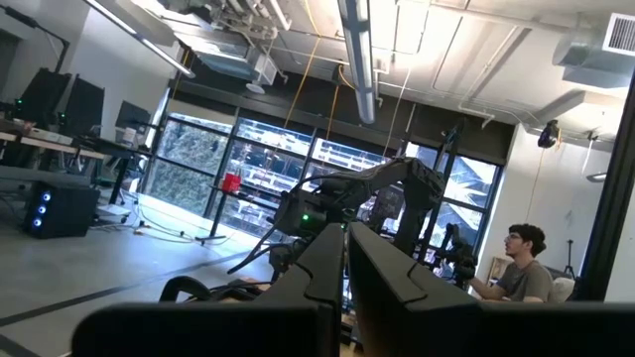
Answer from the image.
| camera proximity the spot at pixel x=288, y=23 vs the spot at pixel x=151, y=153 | the spot at pixel x=288, y=23 |
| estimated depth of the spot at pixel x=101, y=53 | 4.13 m |
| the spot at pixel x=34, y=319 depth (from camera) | 1.80 m |
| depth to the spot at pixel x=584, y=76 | 2.62 m |
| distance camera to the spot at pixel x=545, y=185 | 3.86 m |
